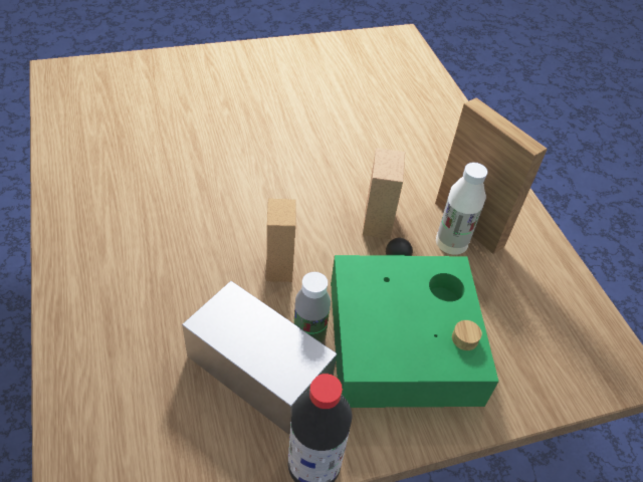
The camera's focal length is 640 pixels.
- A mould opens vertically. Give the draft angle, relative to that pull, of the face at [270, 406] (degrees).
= 0
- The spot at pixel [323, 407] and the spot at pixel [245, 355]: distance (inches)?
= 6.6
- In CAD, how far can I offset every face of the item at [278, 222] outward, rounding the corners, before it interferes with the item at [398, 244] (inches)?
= 5.4
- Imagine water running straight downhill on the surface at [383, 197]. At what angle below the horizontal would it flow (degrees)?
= 90
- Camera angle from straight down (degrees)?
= 42
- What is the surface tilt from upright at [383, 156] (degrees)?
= 90
